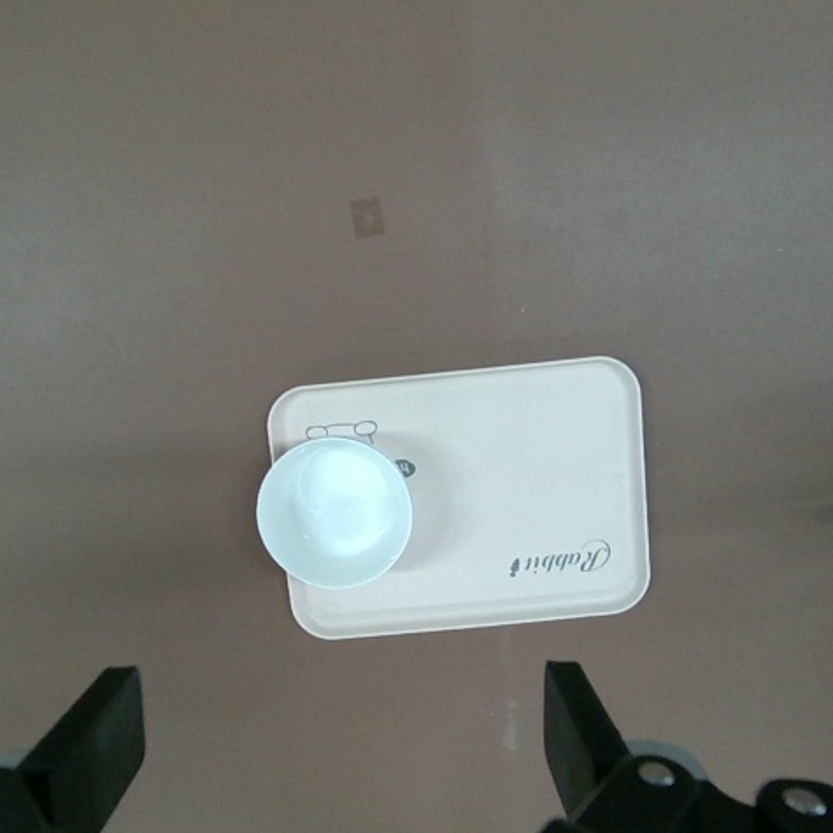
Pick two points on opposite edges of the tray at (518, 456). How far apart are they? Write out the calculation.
Physical span ≈ 22.1 cm
Opposite edges: (450, 371), (475, 626)
Apparent span = √((475 - 450)² + (626 - 371)²) = 256 px
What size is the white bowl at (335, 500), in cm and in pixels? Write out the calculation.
Physical span ≈ 11.9 cm
Opposite edges: (256, 512), (411, 512)
Apparent span = 411 - 256 = 155 px
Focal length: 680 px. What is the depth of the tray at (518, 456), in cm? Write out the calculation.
Distance = focal length · physical span / apparent span = 680 · 22.1 / 256 = 58.7 cm
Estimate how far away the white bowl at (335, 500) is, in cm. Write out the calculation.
Distance = focal length · physical span / apparent span = 680 · 11.9 / 155 = 52.2 cm
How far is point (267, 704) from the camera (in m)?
0.60
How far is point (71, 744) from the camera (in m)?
0.12
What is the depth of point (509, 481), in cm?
57.0
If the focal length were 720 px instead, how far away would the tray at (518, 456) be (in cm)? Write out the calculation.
Distance = focal length · physical span / apparent span = 720 · 22.1 / 256 = 62.2 cm
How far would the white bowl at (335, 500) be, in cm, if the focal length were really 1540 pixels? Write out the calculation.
Distance = focal length · physical span / apparent span = 1540 · 11.9 / 155 = 118.2 cm
